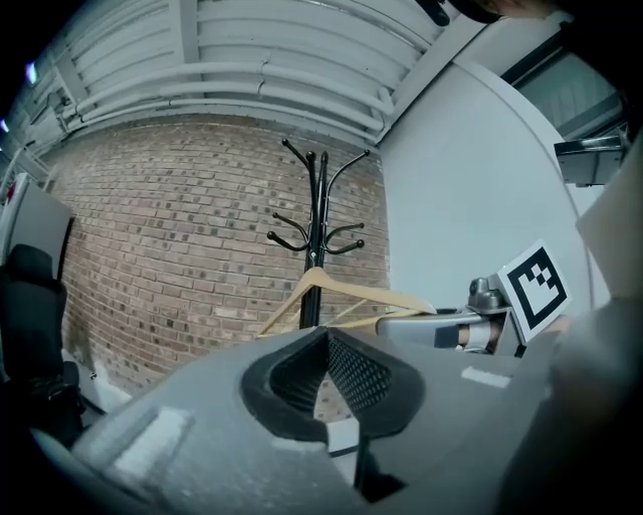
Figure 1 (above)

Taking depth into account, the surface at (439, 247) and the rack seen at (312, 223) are 0.684m apart.
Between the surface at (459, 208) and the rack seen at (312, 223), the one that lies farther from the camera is the surface at (459, 208).
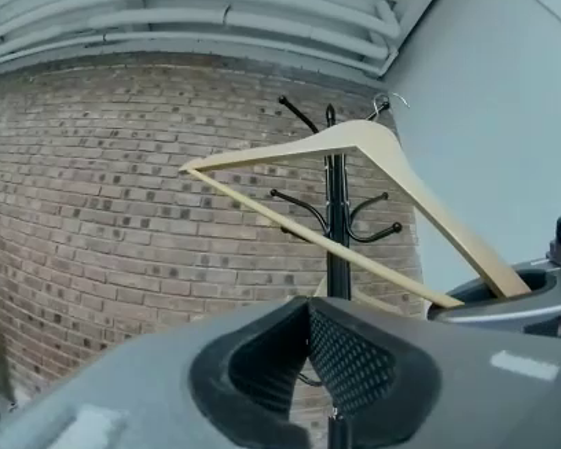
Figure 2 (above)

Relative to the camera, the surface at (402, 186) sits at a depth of 0.153m.
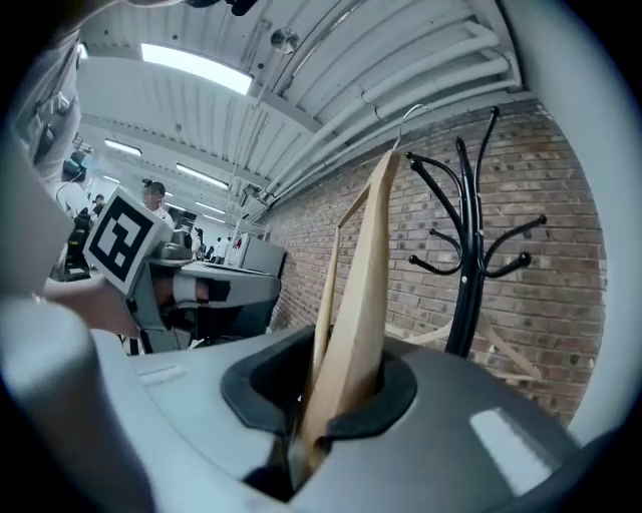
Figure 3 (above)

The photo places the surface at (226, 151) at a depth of 2.108m.
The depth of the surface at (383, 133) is 1.011m.
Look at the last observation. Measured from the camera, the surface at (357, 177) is 1.271m away.
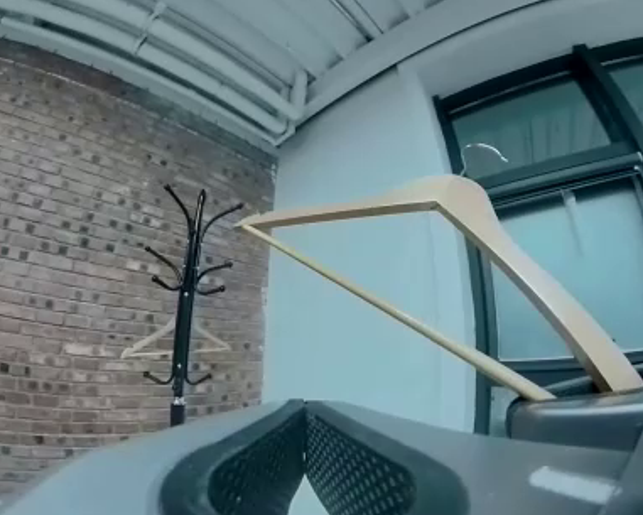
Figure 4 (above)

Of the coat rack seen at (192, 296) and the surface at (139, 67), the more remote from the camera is the surface at (139, 67).
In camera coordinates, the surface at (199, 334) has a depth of 1.164m.
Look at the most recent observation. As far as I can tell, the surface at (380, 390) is 0.940m from the camera.
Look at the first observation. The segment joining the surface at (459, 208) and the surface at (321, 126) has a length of 1.244m.
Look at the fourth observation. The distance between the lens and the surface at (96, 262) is 0.862m.
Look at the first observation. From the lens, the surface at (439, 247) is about 0.673m away.
